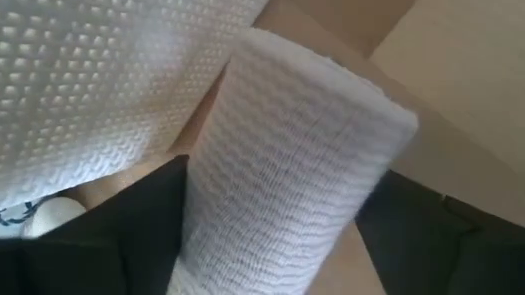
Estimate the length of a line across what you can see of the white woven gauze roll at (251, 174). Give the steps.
True size ≈ 4.4 cm
Edges: (192, 151), (355, 215)
Size in pixels = √((355 − 192)² + (215 − 151)²) = 175 px
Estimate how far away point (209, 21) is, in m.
0.110
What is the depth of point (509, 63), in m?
0.082
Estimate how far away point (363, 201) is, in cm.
8.0
